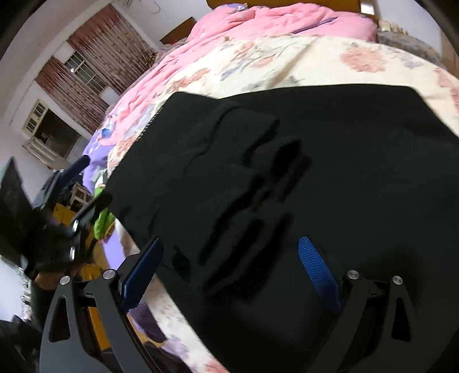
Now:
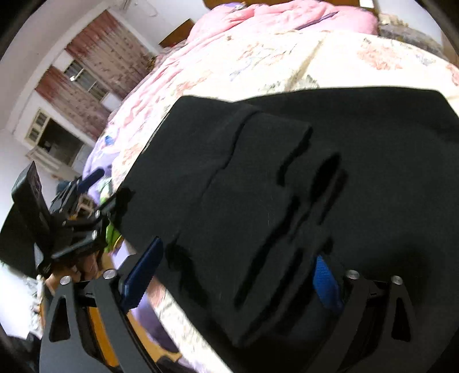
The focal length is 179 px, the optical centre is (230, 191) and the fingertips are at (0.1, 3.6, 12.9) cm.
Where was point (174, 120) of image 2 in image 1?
[166, 115]
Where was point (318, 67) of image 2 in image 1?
[302, 69]
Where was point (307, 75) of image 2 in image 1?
[290, 76]
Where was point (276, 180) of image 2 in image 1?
[242, 163]
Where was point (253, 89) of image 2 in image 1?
[239, 88]
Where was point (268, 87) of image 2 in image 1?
[252, 87]
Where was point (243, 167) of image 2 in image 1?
[216, 153]
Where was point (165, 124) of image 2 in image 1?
[157, 118]
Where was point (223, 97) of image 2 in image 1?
[212, 94]
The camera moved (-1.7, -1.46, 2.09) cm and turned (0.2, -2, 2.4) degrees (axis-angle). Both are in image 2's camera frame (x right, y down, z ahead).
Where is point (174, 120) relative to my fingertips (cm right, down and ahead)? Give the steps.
Same point in image 1: (166, 115)
Lens distortion: too large to triangulate
Depth ≈ 19.8 cm
Right of the camera ≈ -6.7 cm
Down from the camera ≈ -8.7 cm
Offset = (right, down, depth) - fingertips = (-6.7, -8.7, 19.8) - (0.1, 3.6, 12.9) = (-6.8, -12.3, 6.9) cm
If I closed now, would that point be between the fingertips? no
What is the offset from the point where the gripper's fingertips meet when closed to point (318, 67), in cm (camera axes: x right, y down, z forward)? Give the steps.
Same point in image 1: (302, 69)
Lens distortion: too large to triangulate
Depth ≈ 18.6 cm
Right of the camera ≈ 12.7 cm
Down from the camera ≈ -17.9 cm
Offset = (right, down, depth) - fingertips = (12.7, -17.9, 18.6) - (0.1, 3.6, 12.9) = (12.6, -21.5, 5.7) cm
If I closed now, would that point be between the fingertips? no
